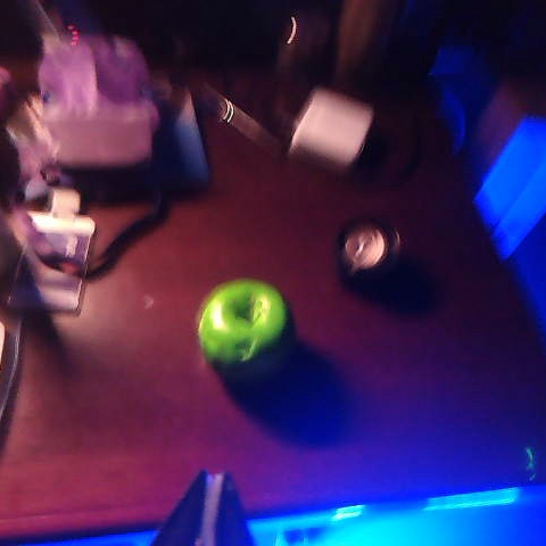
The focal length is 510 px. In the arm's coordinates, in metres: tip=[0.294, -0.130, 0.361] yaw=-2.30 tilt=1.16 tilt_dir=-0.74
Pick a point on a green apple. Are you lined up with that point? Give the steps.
Green apple: pixel (245, 322)
Going straight down, the gripper lands: below the image
Offset right in the image ≈ 0.004 m
Offset up in the image ≈ 0.188 m
Image right, in the arm's axes = (cos(yaw), sin(yaw)) = (cos(-2.30), sin(-2.30)) = (-0.666, -0.746)
Image up, in the arm's axes = (-sin(yaw), cos(yaw)) = (0.746, -0.666)
Move = offset right · image right + offset up · image up = 0.004 · (-0.666, -0.746) + 0.188 · (0.746, -0.666) = (0.138, -0.128) m
Target = tip + move = (0.294, -0.130) + (0.138, -0.128) = (0.432, -0.258) m
Length of the move = √(0.138² + (-0.128)²) = 0.188 m
Lined up (within 0.02 m)? 0.188 ≥ 0.02, so no
